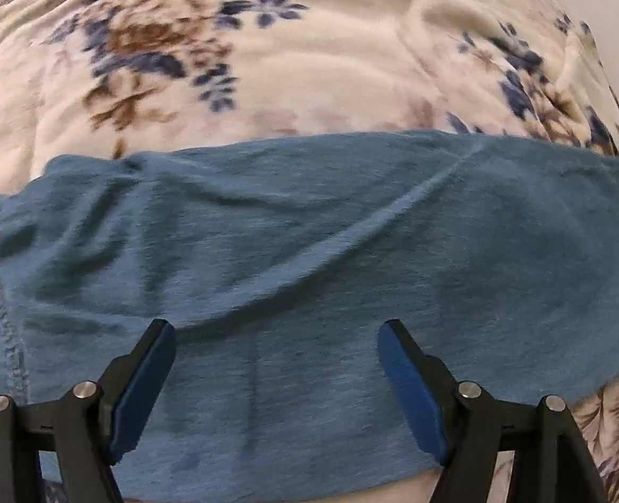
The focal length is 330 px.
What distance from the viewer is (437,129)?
0.623ft

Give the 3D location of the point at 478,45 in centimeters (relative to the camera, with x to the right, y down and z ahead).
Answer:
(14.0, -15.8, 19.6)

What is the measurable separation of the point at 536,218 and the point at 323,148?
0.476 feet

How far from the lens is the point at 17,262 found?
14.5 centimetres

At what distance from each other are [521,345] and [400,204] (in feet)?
0.389

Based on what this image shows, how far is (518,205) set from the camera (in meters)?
0.174

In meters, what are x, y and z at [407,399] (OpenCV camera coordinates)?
(0.029, 0.043, 0.086)

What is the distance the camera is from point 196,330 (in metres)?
0.153

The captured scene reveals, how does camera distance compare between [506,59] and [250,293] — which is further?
[506,59]

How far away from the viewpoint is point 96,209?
0.502 ft

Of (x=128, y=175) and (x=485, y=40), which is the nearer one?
(x=128, y=175)

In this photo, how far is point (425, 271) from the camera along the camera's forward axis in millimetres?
163

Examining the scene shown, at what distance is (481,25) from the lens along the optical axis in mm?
198

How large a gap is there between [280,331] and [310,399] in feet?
0.128

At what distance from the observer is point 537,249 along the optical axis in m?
0.169

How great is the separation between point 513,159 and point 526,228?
47 millimetres

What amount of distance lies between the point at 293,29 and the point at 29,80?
0.216 metres

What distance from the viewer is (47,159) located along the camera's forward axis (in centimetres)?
15.5

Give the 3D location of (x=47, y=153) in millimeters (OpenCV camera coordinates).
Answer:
(-170, -63, 155)

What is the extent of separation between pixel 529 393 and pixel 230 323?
19.0cm

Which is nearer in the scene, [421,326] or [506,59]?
[421,326]
